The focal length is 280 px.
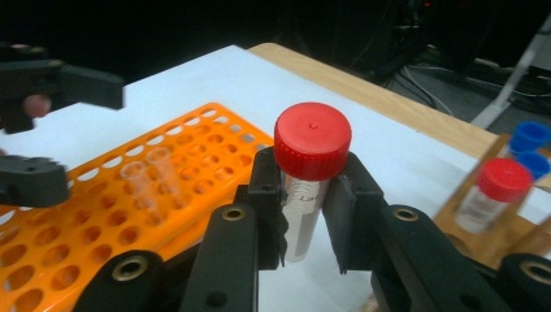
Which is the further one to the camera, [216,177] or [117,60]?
[117,60]

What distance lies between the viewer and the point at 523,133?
0.172 m

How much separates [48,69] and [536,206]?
43.1cm

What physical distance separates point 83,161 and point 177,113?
0.437 feet

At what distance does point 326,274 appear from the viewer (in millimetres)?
236

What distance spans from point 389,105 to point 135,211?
1.269 ft

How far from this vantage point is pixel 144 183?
7.61 inches

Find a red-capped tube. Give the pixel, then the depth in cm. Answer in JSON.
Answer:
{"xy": [307, 189], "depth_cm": 8.1}

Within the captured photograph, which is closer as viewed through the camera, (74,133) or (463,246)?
(463,246)

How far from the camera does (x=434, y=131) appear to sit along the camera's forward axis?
0.397 metres

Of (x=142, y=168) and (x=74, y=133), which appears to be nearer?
(x=142, y=168)

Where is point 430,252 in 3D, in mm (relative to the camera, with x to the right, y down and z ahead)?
(31, 20, 56)

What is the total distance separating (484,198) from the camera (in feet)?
0.476

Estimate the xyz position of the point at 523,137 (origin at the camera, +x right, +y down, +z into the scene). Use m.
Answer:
(0.151, -0.011, 0.171)

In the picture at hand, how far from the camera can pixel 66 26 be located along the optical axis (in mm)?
793

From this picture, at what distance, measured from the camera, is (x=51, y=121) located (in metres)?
0.401

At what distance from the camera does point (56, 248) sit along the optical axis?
20.7cm

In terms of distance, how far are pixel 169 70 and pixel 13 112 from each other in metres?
0.351
